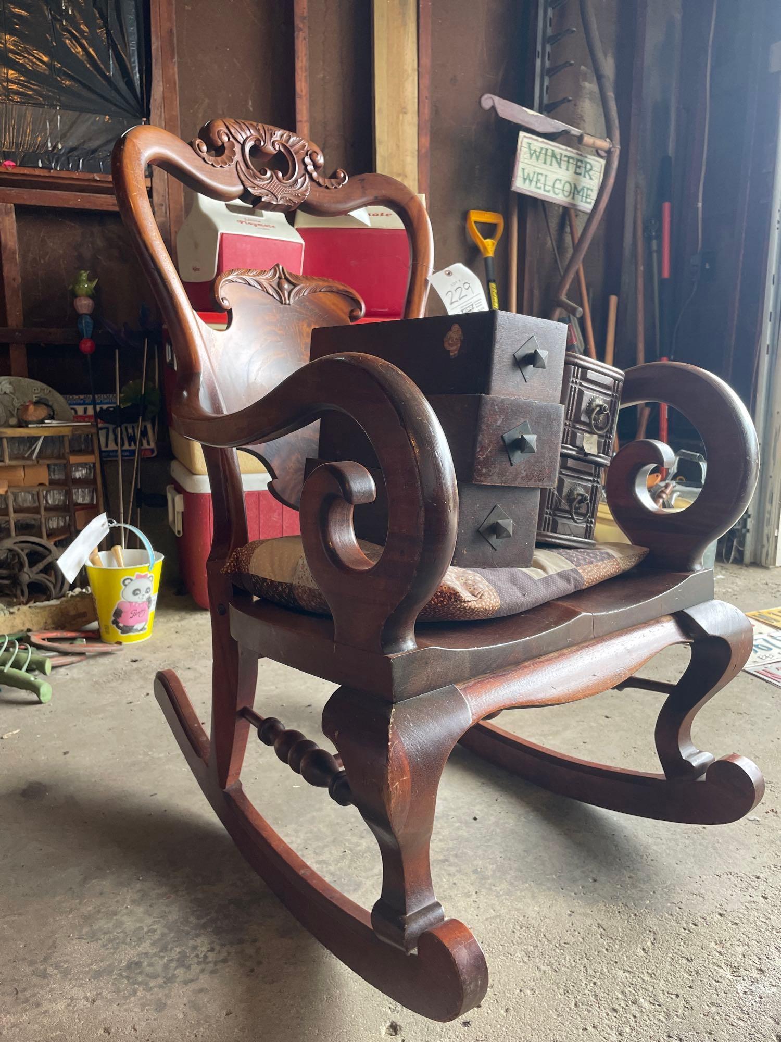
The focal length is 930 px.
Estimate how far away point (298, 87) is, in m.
2.155
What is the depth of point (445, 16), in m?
2.383
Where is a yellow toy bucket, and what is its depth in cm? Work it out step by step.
Pixel: (126, 592)
Edge pixels: (121, 643), (132, 525)
Apparent span = √((132 − 121)² + (643 − 525)²) = 119 px
True span ≈ 22.3 cm
Depth = focal length × true span ÷ apparent span = 930 × 22.3 ÷ 119 = 174.3 cm
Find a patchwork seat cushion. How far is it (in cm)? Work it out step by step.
Pixel: (454, 588)
Edge pixels: (223, 570), (632, 567)
Apparent span = √((632 − 223)² + (570 − 567)²) = 409 px
True span ≈ 44.4 cm
Depth = focal length × true span ÷ apparent span = 930 × 44.4 ÷ 409 = 101.0 cm
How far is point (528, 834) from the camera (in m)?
1.174
